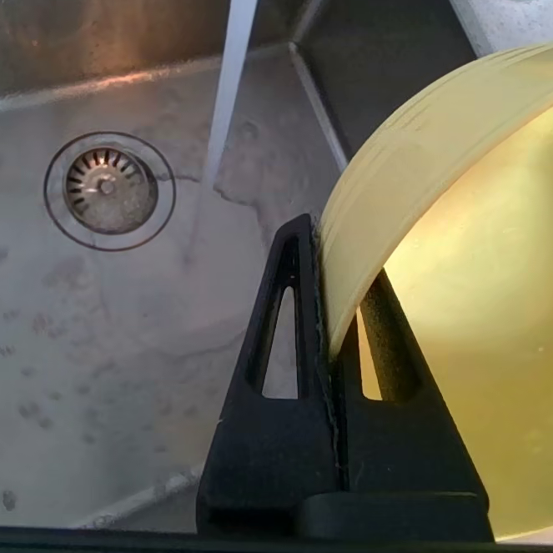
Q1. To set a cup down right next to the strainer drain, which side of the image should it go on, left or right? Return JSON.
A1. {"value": "left"}

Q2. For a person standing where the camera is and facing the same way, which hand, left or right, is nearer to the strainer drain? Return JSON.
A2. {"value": "left"}

